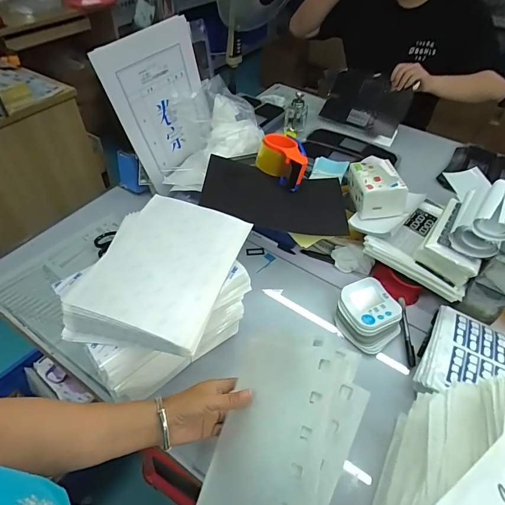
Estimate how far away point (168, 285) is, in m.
0.481
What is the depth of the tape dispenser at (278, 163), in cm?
81.5
